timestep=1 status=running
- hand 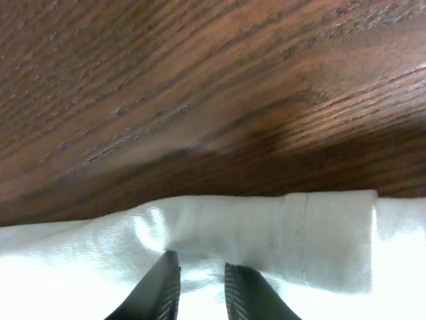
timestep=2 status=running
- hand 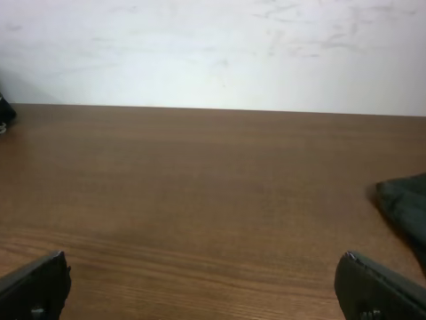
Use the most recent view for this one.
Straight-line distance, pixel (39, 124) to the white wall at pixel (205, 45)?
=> 0.389 m
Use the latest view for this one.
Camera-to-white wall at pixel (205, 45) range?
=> 0.583 m
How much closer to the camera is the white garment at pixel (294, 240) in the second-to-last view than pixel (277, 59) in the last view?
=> 0.508 m
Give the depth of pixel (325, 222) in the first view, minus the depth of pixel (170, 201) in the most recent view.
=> -0.314 m
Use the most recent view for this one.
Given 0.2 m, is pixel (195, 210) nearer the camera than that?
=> no
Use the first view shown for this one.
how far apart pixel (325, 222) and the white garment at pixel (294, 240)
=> 0.009 m
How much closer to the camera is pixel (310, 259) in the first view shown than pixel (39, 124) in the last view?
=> 0.525 m
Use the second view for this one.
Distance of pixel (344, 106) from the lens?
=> 0.614 m
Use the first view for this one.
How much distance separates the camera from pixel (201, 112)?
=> 0.082 m
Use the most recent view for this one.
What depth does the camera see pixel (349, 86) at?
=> 0.593 m
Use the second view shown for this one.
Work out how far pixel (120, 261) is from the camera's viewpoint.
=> 0.304 m
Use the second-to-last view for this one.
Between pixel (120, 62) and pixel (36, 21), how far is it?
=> 0.032 m
